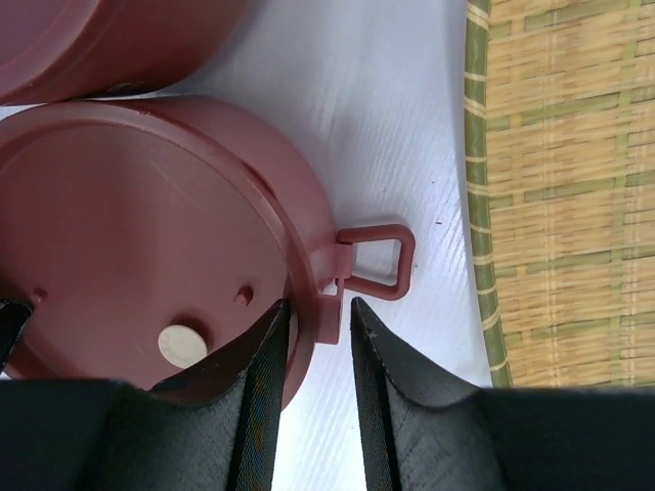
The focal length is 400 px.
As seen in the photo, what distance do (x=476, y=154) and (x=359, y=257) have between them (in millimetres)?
72

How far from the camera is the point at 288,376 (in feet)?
0.502

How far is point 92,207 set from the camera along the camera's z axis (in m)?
0.148

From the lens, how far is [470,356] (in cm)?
21.5

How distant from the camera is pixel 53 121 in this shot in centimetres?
12.7

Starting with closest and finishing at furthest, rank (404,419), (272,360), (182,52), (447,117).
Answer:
(404,419) < (272,360) < (182,52) < (447,117)

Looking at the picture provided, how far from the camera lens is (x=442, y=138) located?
175 millimetres

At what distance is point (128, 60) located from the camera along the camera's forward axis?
0.117 m

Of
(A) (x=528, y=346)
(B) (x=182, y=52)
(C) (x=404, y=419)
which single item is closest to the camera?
(C) (x=404, y=419)

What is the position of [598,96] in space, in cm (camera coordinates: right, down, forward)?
(10.8, -6.1, 15.8)

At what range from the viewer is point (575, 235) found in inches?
7.06

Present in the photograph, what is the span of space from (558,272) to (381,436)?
15.1cm

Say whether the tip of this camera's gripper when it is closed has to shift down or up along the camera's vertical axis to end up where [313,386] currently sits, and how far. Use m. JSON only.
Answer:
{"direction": "down", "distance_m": 0.061}

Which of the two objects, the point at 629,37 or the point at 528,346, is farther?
the point at 528,346

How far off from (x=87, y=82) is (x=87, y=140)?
1.11 inches

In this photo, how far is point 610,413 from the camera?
0.033 m

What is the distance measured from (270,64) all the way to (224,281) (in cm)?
9.6

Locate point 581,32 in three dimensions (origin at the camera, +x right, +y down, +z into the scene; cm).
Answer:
(9.6, -8.2, 14.9)

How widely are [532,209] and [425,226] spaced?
4.7cm

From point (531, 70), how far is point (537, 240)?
0.240ft

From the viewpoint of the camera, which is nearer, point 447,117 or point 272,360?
point 272,360

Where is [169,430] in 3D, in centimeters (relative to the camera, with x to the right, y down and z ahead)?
(-1.7, 1.9, 4.3)

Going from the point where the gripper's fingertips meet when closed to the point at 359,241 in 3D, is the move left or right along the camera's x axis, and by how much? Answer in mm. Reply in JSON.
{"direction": "right", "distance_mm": 20}

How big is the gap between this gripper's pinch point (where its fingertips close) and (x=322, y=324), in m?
0.008

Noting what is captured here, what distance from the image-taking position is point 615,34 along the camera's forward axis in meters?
0.149

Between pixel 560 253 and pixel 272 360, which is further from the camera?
pixel 560 253

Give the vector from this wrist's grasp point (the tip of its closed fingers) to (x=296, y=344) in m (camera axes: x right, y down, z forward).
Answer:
(-0.008, 0.016, 0.002)
